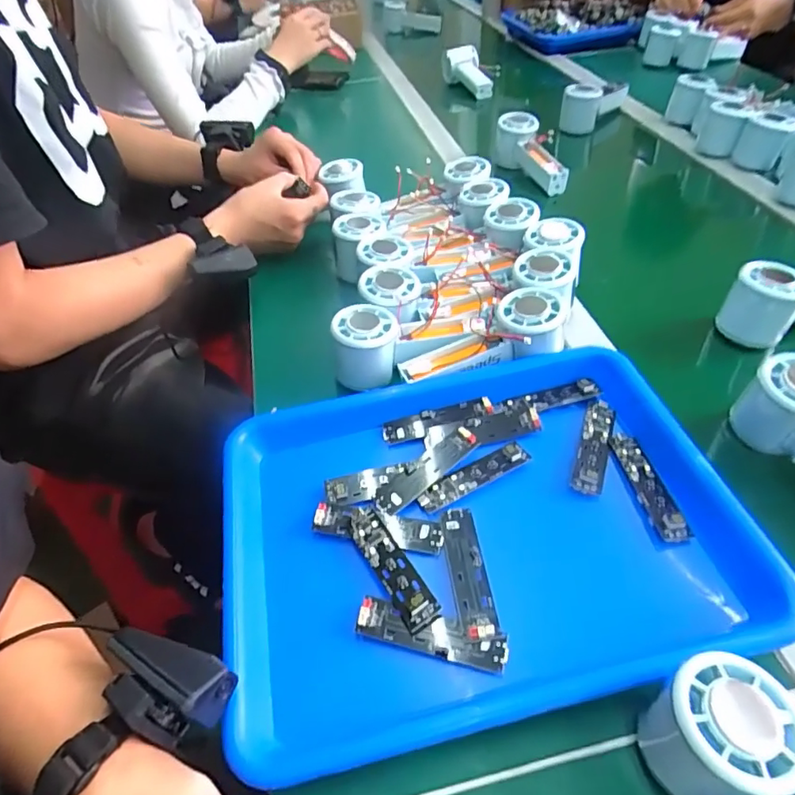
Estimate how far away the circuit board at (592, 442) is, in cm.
41.5
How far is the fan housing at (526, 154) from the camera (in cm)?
75.5
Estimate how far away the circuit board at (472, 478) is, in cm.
40.3
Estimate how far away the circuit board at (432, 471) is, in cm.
40.7
